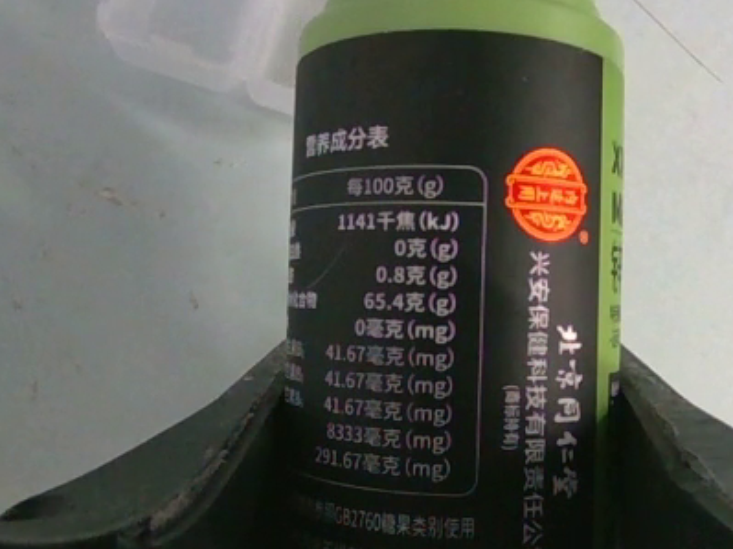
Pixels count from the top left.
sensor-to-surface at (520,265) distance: 9.7 centimeters
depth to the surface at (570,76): 10.0 centimeters
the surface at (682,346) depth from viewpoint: 18.9 centimeters
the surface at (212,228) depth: 18.0 centimeters
